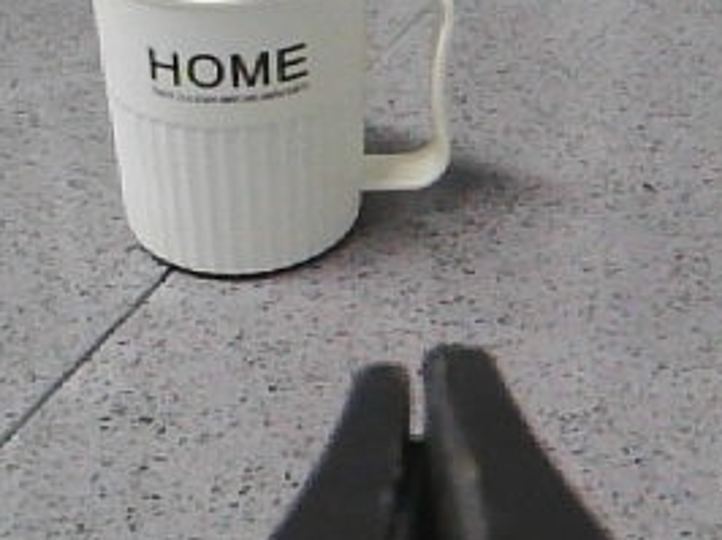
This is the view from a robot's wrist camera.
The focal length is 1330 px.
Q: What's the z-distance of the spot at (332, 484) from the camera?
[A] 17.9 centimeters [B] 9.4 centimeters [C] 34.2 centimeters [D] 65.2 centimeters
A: [B] 9.4 centimeters
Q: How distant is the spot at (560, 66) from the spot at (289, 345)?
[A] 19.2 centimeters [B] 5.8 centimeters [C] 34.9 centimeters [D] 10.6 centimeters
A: [A] 19.2 centimeters
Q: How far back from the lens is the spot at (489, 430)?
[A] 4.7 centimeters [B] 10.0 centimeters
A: [B] 10.0 centimeters
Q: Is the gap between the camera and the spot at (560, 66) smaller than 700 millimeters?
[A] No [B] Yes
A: [B] Yes
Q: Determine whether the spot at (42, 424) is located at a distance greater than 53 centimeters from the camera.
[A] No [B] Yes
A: [A] No
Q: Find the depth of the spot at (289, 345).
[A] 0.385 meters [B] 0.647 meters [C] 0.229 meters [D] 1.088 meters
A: [A] 0.385 meters
